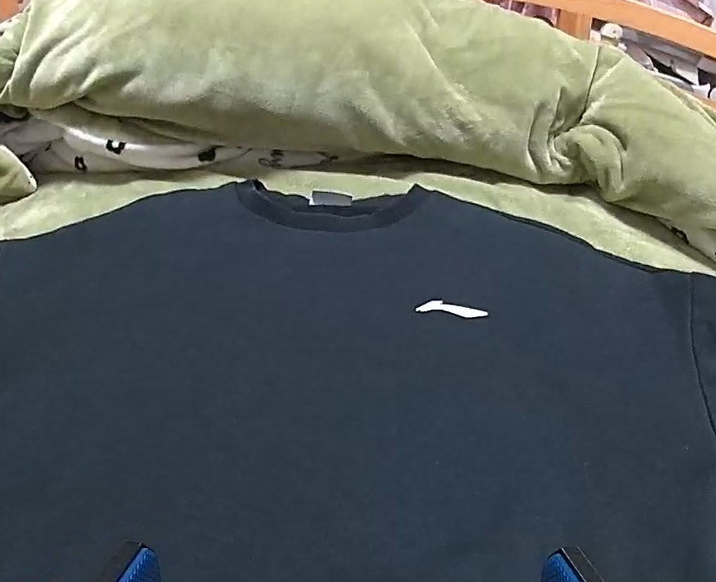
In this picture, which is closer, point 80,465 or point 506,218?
point 80,465

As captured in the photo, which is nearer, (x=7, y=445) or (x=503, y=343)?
(x=7, y=445)

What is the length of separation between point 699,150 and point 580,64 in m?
0.161

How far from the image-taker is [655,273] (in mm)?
374

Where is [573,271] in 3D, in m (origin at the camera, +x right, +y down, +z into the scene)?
(0.166, -0.022, 0.375)

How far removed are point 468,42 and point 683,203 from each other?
0.893ft

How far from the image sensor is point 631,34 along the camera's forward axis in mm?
1499

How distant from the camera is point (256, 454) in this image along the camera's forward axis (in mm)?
230

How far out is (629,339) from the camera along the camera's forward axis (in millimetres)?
308

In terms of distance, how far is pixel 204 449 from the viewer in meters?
0.231

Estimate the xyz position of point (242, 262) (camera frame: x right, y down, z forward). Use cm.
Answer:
(-8.4, -2.2, 37.0)

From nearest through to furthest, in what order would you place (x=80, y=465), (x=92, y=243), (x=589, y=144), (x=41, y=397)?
(x=80, y=465) < (x=41, y=397) < (x=92, y=243) < (x=589, y=144)

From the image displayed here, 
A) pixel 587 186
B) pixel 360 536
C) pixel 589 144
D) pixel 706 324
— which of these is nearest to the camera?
pixel 360 536

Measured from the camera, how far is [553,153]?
51.2 cm

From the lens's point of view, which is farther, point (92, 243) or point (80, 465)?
point (92, 243)

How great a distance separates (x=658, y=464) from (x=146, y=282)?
0.349 meters

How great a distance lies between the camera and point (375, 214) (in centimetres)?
42.5

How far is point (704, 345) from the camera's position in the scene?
0.300 m

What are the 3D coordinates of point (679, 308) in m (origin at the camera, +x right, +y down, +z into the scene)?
(0.241, 0.000, 0.332)

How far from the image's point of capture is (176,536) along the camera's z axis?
0.625ft

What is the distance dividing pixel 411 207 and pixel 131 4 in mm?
386

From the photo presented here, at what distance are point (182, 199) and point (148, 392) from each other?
0.254 m

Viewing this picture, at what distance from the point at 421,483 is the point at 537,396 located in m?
0.090
